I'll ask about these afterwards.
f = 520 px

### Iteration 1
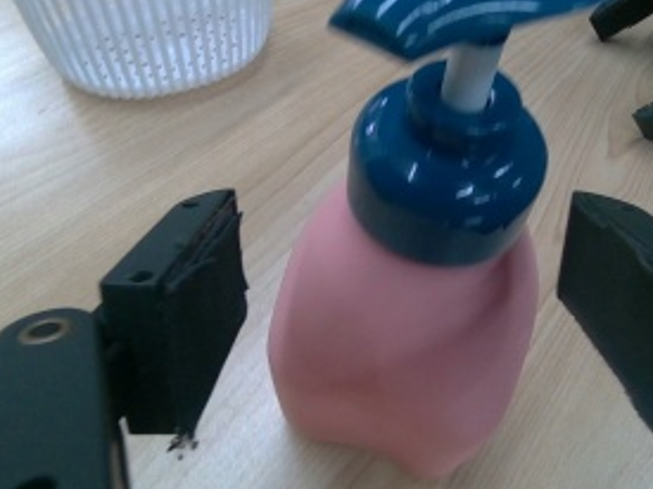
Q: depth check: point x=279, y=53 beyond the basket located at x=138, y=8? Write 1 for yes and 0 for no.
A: 1
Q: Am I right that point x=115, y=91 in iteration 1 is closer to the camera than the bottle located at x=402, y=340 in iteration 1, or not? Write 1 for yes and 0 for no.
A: 0

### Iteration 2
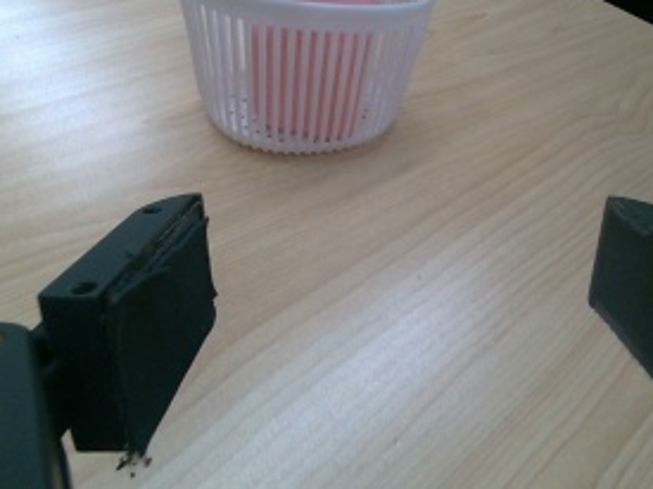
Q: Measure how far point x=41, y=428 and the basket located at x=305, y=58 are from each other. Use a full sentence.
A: In the real scene, point x=41, y=428 and the basket located at x=305, y=58 are separated by 226 millimetres, point to point.
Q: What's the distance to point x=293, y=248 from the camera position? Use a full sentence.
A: From the viewpoint of this photo, point x=293, y=248 is 264 millimetres away.
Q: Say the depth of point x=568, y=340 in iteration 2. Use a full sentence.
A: The depth of point x=568, y=340 in iteration 2 is 239 millimetres.
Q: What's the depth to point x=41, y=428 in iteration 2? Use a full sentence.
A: By my estimate, point x=41, y=428 in iteration 2 is 57 millimetres from the camera.
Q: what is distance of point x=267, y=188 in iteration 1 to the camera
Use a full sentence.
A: The depth of point x=267, y=188 in iteration 1 is 253 millimetres.
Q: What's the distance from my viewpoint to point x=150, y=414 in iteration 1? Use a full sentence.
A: From the lens, point x=150, y=414 in iteration 1 is about 82 millimetres away.
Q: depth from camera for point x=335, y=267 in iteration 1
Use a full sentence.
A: The estimated depth of point x=335, y=267 in iteration 1 from the camera is 111 millimetres.
